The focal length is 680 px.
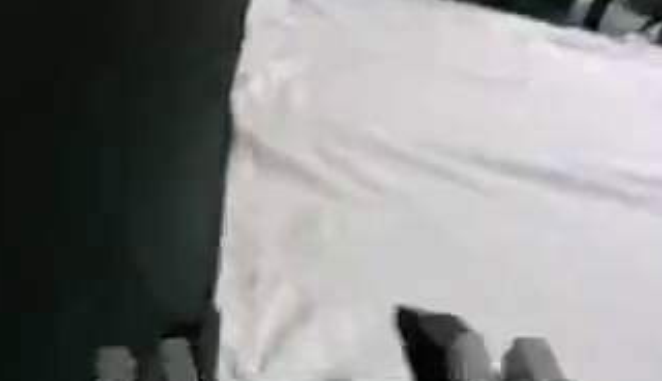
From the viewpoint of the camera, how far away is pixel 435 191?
0.38 metres

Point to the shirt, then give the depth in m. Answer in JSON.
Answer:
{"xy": [534, 199], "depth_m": 0.394}

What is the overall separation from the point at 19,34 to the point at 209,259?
0.22 meters

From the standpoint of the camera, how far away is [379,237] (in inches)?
13.06

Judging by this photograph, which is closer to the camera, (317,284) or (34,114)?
(317,284)

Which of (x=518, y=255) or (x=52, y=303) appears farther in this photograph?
(x=518, y=255)

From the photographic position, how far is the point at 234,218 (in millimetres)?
317

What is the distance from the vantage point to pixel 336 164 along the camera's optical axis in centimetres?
37.4

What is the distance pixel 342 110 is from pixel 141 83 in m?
0.12

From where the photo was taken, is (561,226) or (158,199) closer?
(158,199)

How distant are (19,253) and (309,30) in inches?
12.13

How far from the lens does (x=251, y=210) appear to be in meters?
0.33

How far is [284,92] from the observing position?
42.7 cm

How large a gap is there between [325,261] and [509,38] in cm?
35.5

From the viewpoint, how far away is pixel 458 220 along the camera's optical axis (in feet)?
1.18

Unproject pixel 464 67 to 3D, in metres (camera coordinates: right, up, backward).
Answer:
(0.099, 0.092, -0.517)

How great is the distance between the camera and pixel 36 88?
0.36 meters

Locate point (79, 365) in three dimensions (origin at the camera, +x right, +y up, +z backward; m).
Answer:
(-0.087, -0.060, -0.232)
